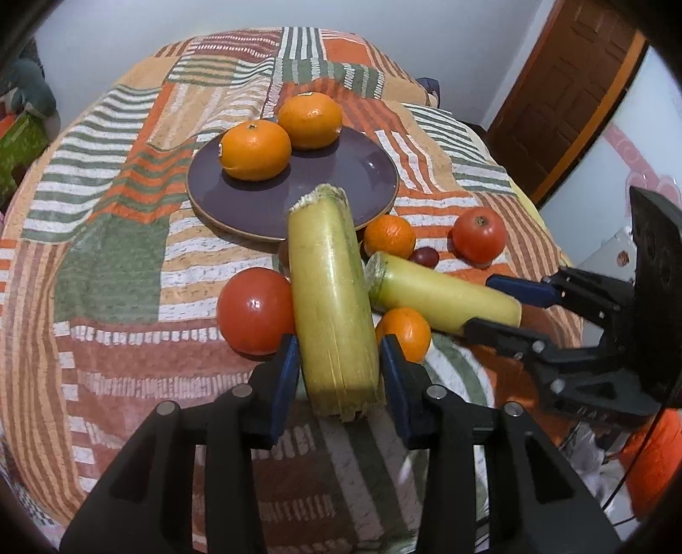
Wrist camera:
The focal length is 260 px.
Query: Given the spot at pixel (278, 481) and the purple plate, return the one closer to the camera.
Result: the spot at pixel (278, 481)
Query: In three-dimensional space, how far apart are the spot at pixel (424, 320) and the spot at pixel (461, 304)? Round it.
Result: about 1 inch
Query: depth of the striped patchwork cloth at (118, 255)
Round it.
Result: about 6 inches
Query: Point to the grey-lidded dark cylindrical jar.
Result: no grey-lidded dark cylindrical jar visible
